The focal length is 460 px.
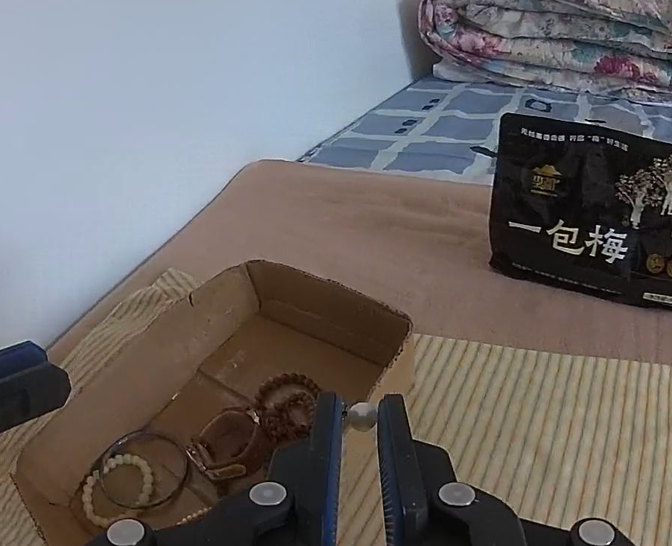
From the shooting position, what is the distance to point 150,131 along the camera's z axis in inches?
20.27

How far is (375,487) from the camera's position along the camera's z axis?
0.269 metres

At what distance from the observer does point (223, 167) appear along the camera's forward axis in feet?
2.105

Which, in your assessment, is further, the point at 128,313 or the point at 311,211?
the point at 311,211

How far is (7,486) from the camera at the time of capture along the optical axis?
28.7 cm

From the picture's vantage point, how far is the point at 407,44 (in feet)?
3.527

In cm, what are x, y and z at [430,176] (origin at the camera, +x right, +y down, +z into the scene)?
(13.3, -13.5, 62.6)

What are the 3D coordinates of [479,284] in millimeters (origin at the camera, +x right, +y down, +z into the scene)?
(134, 10, 416)

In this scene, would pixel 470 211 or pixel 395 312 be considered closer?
pixel 395 312

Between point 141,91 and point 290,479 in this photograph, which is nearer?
point 290,479

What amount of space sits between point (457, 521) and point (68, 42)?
1.734ft

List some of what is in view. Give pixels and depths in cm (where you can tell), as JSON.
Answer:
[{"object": "tan blanket", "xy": [348, 244], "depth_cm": 49.9}, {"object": "black printed bag", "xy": [616, 229], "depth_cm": 34.5}, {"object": "open cardboard box", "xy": [392, 345]}]

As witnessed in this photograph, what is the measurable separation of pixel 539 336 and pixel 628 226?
127 mm

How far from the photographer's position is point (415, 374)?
33.9 cm

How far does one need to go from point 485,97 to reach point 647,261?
711 millimetres

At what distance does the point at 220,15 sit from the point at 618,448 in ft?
2.201

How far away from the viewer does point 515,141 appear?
370 mm

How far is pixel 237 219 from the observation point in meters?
0.576
